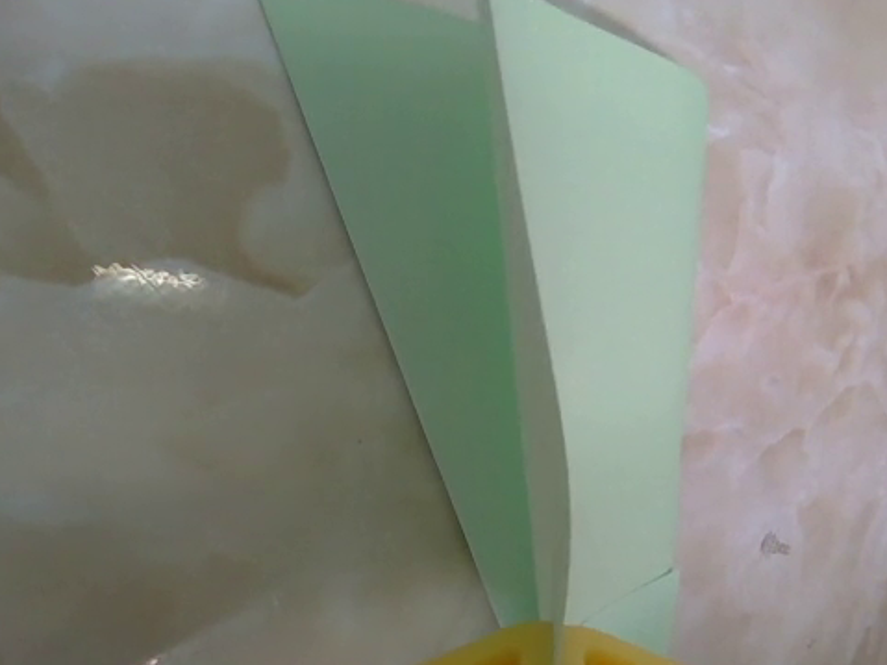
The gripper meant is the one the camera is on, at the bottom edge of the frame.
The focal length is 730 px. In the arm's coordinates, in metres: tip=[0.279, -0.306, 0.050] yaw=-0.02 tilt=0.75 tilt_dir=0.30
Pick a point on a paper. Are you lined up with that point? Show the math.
Paper: at (513, 154)
Going straight down, the gripper lands at: (408, 563)
Error right in the picture ≈ 0.023 m
Error up in the picture ≈ 0.065 m
Picture right, in the arm's axes = (cos(yaw), sin(yaw)) = (cos(-0.02), sin(-0.02)) = (1.000, -0.020)
Picture up, in the arm's axes = (-sin(yaw), cos(yaw)) = (0.020, 1.000)
Move = error right × picture right + error up × picture up = 0.023 × (1.000, -0.020) + 0.065 × (0.020, 1.000) = (0.024, 0.065) m
Target = tip + move = (0.279, -0.306) + (0.024, 0.065) = (0.303, -0.241) m
Length of the move = √(0.024² + 0.065²) = 0.069 m
Lined up (within 0.02 m)? 0.069 ≥ 0.02, so no
